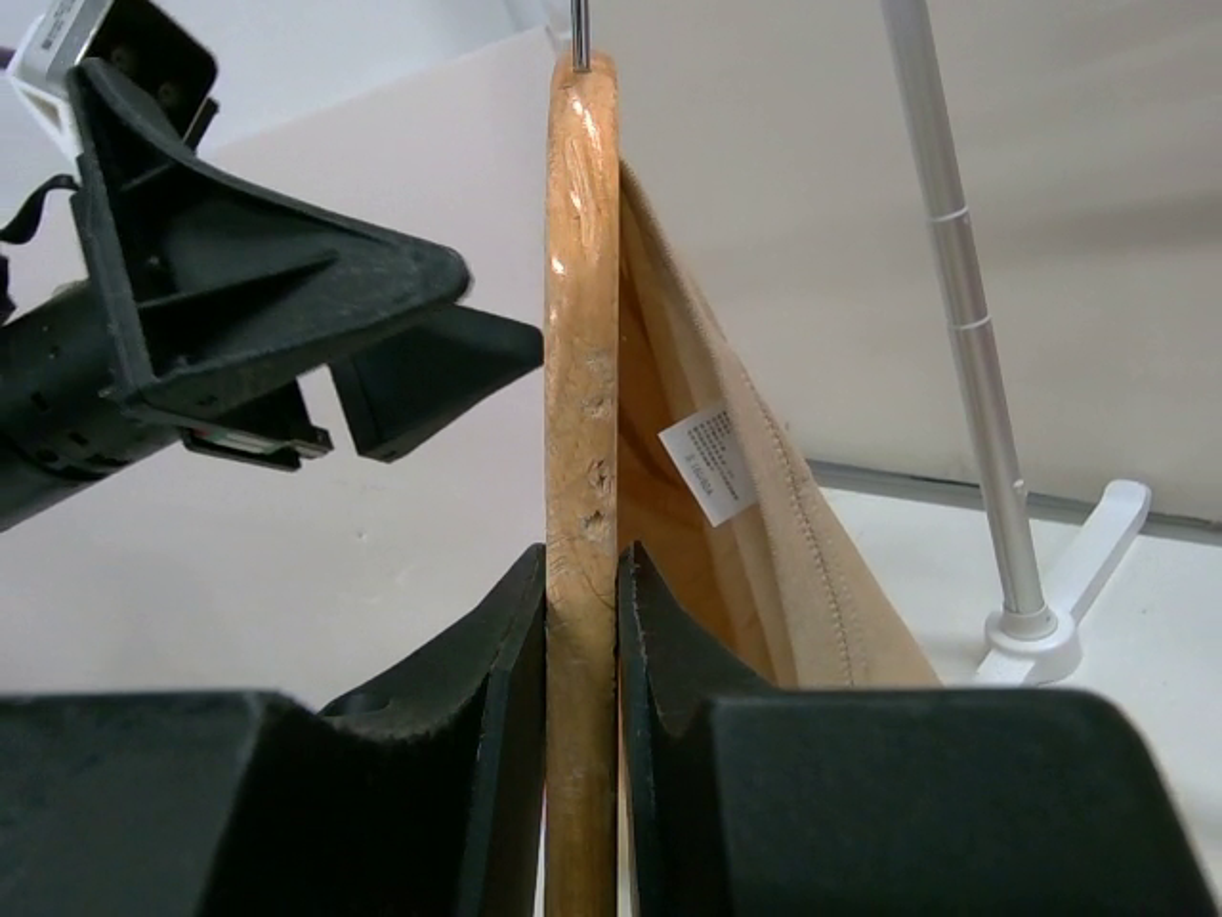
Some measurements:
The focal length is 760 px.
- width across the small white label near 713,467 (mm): 15
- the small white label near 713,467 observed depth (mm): 166
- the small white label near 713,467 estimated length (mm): 25
